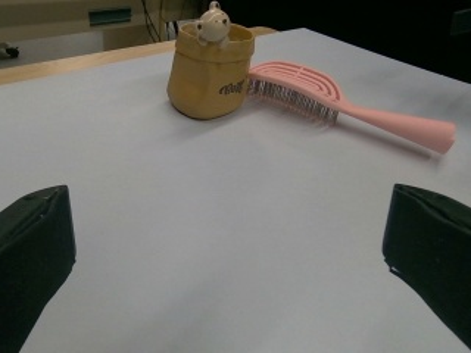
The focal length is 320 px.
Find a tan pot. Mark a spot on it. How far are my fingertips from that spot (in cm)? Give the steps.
Where the fingertips would meet: at (221, 197), depth ~ 11.4 cm
Tan pot: at (208, 81), depth ~ 30.0 cm
Forward = object depth - fingertip depth = 30.0 - 11.4 = 18.6 cm
Right of the fingertips ~ 0.3 cm
Down from the fingertips ~ -9.7 cm
Distance = sqrt(forward**2 + right**2 + down**2) = sqrt(18.6**2 + 0.3**2 + (-9.7)**2) = 21.0 cm
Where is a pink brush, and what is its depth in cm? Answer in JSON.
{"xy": [286, 83], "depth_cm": 33.8}
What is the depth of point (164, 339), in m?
0.159
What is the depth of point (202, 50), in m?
0.285
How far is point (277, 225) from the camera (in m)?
0.226
